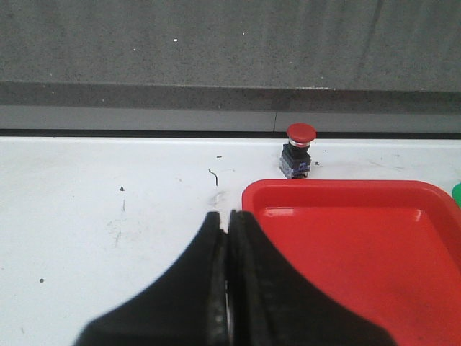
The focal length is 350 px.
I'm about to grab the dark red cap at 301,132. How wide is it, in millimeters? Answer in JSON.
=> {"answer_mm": 38}
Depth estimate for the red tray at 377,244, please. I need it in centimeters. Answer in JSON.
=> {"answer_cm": 42.0}
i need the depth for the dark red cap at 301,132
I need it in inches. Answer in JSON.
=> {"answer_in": 18.2}
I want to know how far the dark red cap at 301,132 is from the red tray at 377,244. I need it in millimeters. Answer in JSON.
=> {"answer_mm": 162}
